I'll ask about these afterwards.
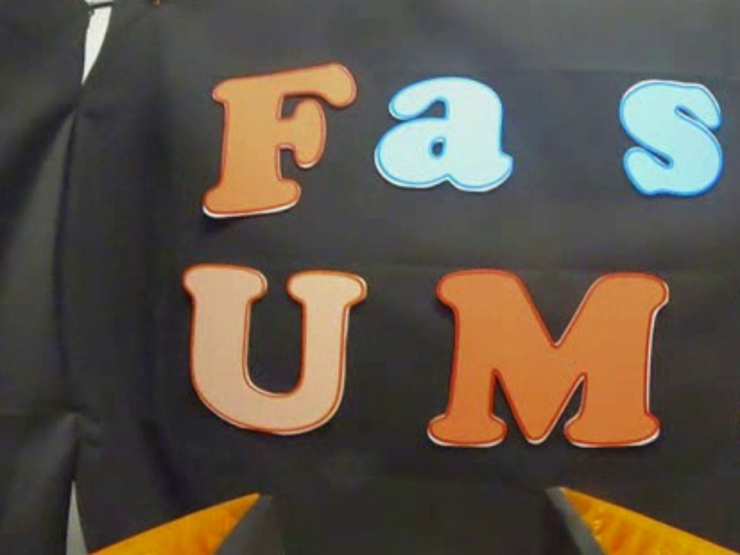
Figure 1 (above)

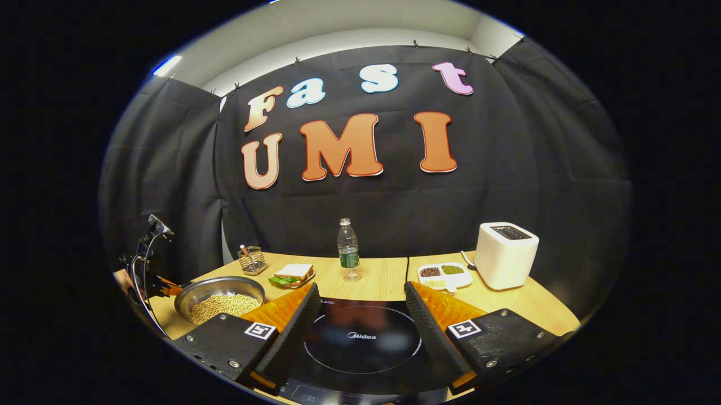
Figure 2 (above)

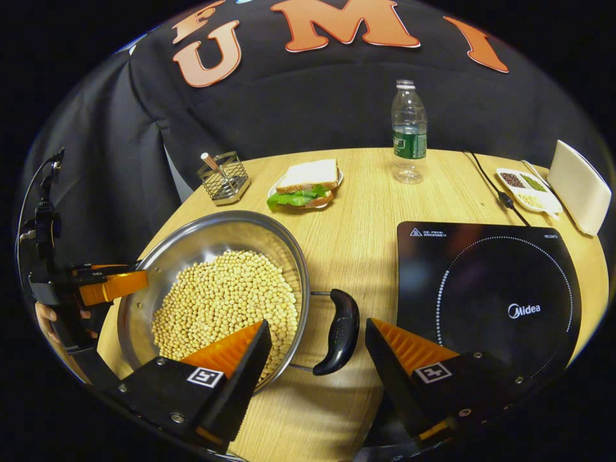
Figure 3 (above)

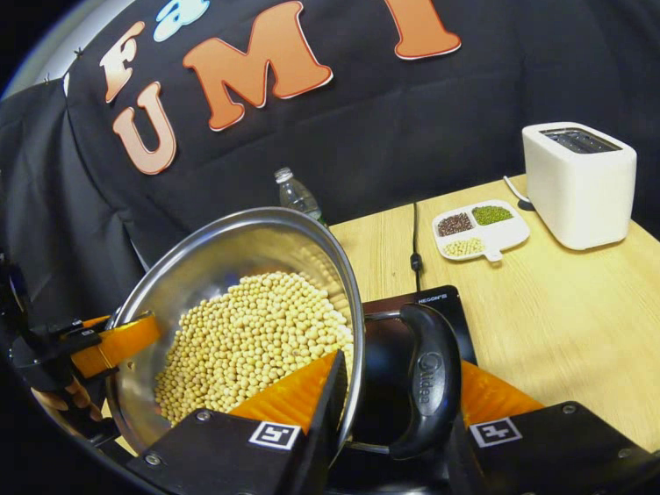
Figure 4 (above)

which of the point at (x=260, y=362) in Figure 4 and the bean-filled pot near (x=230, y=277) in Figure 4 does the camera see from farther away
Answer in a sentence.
In terms of distance to the camera, between the point at (x=260, y=362) in Figure 4 and the bean-filled pot near (x=230, y=277) in Figure 4 the larger belongs to the bean-filled pot near (x=230, y=277) in Figure 4.
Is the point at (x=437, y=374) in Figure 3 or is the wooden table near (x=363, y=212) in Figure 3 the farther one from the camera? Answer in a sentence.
Between the point at (x=437, y=374) in Figure 3 and the wooden table near (x=363, y=212) in Figure 3, the greater distance from the camera belongs to the wooden table near (x=363, y=212) in Figure 3.
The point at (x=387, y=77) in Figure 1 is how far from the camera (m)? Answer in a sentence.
The point at (x=387, y=77) in Figure 1 is at a depth of 0.836 meters.
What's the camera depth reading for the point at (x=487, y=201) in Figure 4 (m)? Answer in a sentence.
In camera coordinates, the point at (x=487, y=201) in Figure 4 has a depth of 0.441 meters.
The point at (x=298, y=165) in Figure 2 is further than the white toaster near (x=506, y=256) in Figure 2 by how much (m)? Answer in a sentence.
Along the optical axis, the point at (x=298, y=165) in Figure 2 lies beyond the white toaster near (x=506, y=256) in Figure 2 by 0.458 meters.
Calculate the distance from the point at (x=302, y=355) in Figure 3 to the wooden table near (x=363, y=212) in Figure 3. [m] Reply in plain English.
Straight-line distance, the point at (x=302, y=355) in Figure 3 to the wooden table near (x=363, y=212) in Figure 3: 0.256 meters.
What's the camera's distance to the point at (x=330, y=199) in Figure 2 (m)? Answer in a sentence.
The camera depth at the point at (x=330, y=199) in Figure 2 is 0.728 meters.
